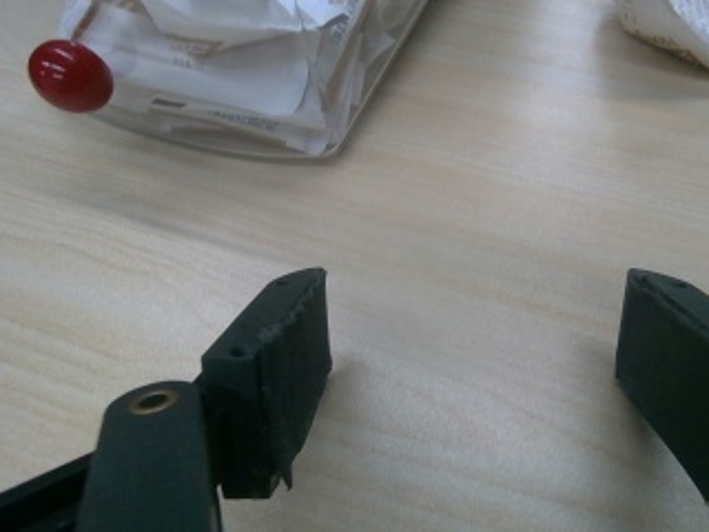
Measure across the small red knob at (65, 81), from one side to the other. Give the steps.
Actual span ≈ 1.6 cm
Edge pixels: (47, 100), (94, 53)
Span in pixels = √((94 - 47)² + (100 - 53)²) = 66 px
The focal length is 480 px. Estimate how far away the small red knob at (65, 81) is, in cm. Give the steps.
Depth = focal length × actual span / span in pixels = 480 × 1.6 / 66 = 11.6 cm
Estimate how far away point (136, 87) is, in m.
0.133
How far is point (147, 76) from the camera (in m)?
0.129
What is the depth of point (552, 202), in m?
0.137
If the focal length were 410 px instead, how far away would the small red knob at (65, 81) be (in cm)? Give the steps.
Depth = focal length × actual span / span in pixels = 410 × 1.6 / 66 = 9.9 cm
